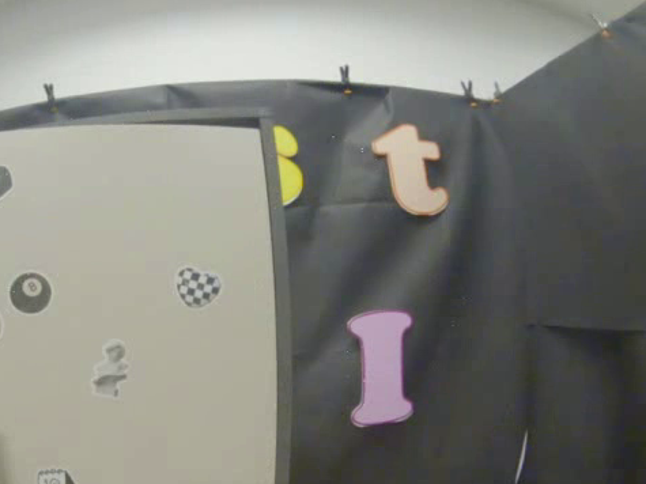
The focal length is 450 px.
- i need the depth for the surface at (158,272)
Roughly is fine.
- Maybe 42 centimetres.
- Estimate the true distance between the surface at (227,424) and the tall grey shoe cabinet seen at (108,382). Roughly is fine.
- Somewhere around 14 centimetres.
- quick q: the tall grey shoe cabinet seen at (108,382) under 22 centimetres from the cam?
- No.
